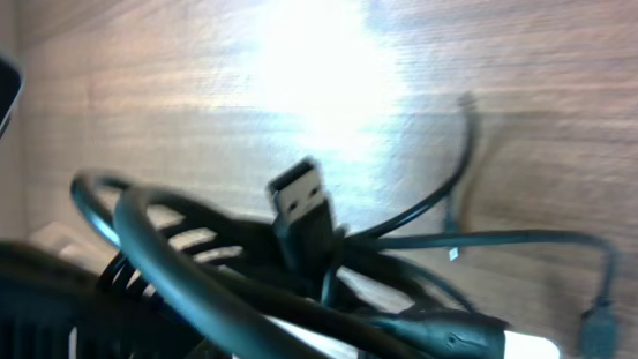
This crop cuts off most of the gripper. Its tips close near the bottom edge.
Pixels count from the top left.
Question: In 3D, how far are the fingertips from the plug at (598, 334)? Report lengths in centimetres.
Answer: 18.2 cm

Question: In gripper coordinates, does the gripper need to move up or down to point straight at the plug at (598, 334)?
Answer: down

